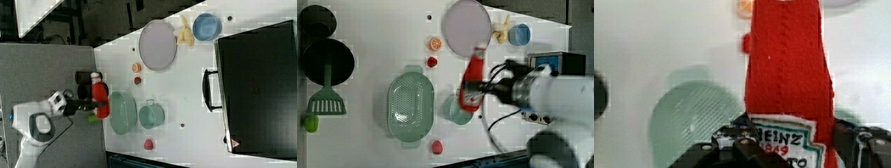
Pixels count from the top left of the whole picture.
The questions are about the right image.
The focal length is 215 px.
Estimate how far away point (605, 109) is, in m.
0.419
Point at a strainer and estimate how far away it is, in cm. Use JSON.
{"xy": [691, 118], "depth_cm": 41.7}
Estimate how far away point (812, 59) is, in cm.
14.2
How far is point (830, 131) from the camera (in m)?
0.139
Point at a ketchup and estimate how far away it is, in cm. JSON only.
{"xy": [788, 63], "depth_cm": 14.1}
